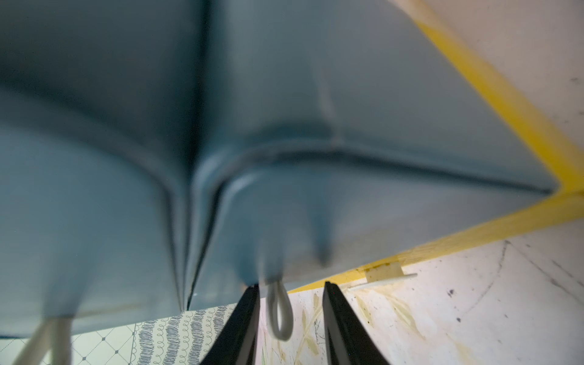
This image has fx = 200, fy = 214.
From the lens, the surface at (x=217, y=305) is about 11.8 cm away.
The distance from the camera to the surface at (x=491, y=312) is 11.2 cm.
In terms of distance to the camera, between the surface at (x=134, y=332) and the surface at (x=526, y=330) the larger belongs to the surface at (x=134, y=332).
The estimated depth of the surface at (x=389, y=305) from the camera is 16.8 cm.
